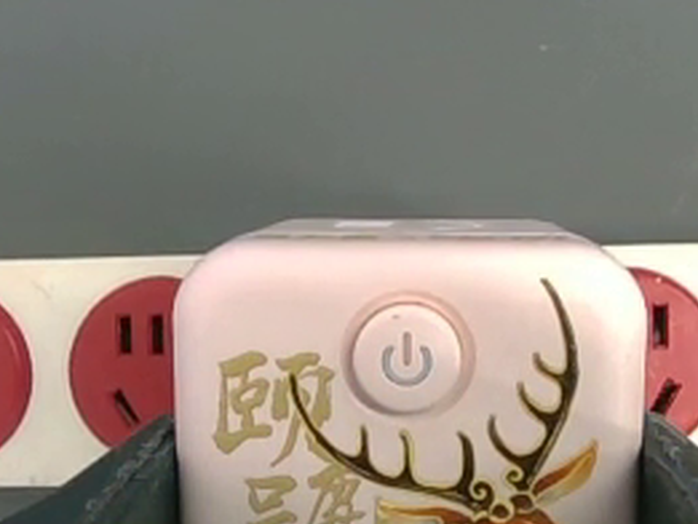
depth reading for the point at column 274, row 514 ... 12 cm
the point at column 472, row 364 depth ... 12 cm
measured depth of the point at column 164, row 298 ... 21 cm
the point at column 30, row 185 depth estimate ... 24 cm
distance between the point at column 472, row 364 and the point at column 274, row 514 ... 3 cm
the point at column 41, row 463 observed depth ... 21 cm
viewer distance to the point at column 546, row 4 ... 23 cm
